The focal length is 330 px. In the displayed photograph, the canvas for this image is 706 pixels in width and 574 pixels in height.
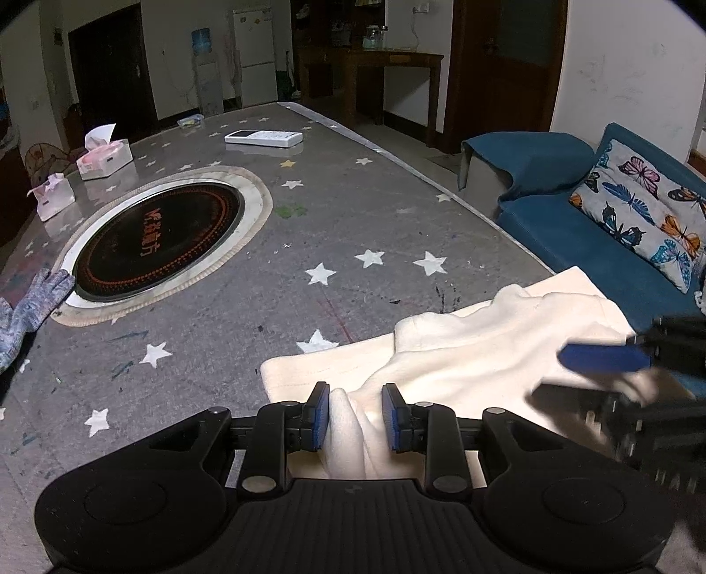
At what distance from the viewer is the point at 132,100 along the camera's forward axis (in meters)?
2.899

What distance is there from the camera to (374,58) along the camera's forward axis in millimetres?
1619

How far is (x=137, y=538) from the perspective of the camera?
0.037 metres

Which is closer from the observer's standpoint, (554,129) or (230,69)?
(554,129)

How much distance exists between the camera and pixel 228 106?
3.689 meters

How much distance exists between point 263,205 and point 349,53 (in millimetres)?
1871

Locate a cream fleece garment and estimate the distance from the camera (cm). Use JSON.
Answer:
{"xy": [463, 349], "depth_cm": 18.2}

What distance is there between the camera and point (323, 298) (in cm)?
24.6

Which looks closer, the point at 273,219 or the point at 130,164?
the point at 273,219

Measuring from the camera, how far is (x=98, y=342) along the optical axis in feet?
0.708

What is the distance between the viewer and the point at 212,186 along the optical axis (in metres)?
0.401

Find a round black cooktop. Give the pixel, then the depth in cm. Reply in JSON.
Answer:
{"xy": [159, 243], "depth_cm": 31.4}

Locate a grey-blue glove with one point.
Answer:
(30, 304)

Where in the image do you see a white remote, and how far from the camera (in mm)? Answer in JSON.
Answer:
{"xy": [264, 137], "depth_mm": 489}

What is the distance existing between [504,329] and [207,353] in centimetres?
20.0

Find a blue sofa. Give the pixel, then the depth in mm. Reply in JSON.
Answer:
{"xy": [574, 239], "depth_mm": 867}

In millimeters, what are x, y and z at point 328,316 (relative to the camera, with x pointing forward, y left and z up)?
(235, 19, -4)

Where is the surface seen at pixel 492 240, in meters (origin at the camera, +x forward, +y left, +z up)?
(0.303, -0.136, 0.070)

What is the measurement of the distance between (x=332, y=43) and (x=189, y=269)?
4.545 m

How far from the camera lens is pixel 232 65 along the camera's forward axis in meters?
3.189

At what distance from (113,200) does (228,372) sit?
0.438 metres

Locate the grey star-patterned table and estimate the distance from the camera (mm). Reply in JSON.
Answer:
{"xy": [353, 212], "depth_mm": 333}

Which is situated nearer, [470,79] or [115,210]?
[115,210]
